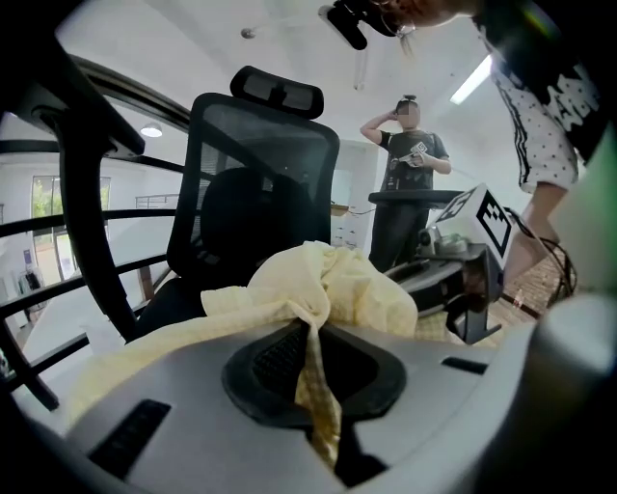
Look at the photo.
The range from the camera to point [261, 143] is 0.386 meters.
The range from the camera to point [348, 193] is 3.255 meters.
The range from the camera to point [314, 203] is 0.470 meters.
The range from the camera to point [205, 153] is 0.307 meters.
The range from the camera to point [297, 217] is 0.450 meters.
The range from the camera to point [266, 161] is 0.393 meters.
